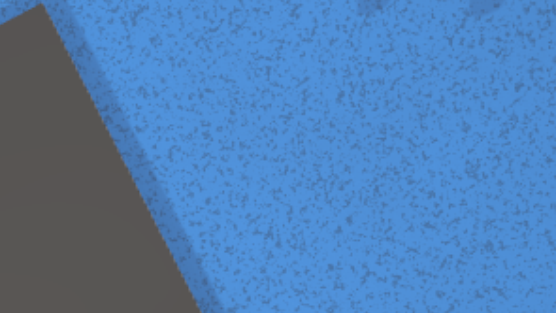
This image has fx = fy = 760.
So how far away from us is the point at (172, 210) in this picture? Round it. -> 0.18 m.
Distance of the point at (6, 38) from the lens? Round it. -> 0.17 m.
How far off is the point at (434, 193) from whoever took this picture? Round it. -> 0.19 m.
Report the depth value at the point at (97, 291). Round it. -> 0.18 m.
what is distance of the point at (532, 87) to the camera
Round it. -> 0.19 m.
